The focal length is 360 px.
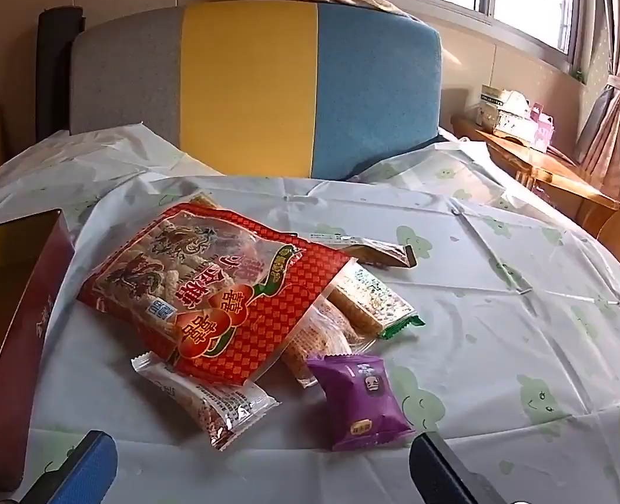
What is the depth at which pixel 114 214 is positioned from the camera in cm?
39.9

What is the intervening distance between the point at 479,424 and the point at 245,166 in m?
0.916

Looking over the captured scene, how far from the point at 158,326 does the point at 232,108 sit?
85.5cm

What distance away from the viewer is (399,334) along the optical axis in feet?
0.933

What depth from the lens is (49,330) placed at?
235 millimetres

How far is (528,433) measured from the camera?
211 millimetres

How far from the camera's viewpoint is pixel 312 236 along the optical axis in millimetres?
382

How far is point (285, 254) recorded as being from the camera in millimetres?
274

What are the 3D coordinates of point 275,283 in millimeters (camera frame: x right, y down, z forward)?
(-24, 22, 250)

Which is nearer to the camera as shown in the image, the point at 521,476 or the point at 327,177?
the point at 521,476

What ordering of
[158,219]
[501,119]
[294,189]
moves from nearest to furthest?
[158,219] → [294,189] → [501,119]

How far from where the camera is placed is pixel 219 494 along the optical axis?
6.10 inches

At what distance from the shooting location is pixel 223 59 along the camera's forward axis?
2.920 feet

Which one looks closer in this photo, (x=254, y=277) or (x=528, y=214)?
(x=254, y=277)

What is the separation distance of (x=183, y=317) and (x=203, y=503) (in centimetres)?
12.1

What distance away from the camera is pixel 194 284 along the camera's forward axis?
0.248 m

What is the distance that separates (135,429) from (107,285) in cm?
13.0

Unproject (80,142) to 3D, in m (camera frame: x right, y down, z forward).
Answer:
(-0.546, -0.304, 0.742)

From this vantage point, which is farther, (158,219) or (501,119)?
(501,119)

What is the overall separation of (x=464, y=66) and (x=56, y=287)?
57.89 inches

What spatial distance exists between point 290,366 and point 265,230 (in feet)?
0.396

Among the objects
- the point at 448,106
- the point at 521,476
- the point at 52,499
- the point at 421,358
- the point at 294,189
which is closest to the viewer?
the point at 52,499

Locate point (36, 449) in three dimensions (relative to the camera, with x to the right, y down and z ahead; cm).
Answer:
(-16.7, 11.3, 14.9)
